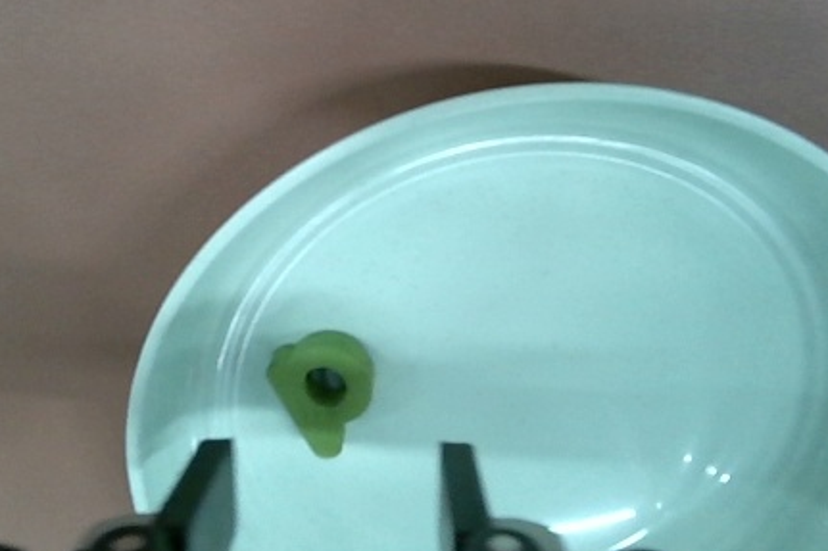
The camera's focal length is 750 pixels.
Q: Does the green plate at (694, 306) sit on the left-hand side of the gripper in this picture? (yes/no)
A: No
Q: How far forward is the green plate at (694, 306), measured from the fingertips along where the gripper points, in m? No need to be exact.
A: Approximately 0.03m
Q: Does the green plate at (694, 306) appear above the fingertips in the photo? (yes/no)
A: Yes
